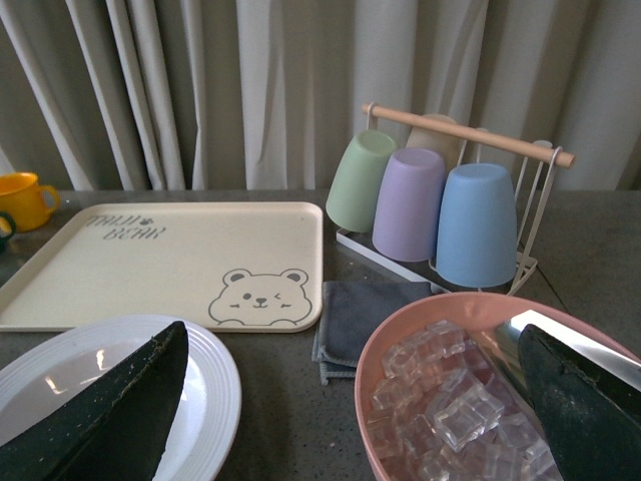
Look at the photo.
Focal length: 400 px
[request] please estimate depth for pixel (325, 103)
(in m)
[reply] About 0.626 m
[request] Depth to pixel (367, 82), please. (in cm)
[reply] About 58.6 cm
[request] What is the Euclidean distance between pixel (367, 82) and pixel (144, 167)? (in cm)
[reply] About 40.8 cm
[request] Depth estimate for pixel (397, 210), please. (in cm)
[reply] About 41.0 cm
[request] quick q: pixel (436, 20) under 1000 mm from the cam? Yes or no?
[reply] Yes
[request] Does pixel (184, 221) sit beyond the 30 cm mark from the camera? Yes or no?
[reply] Yes
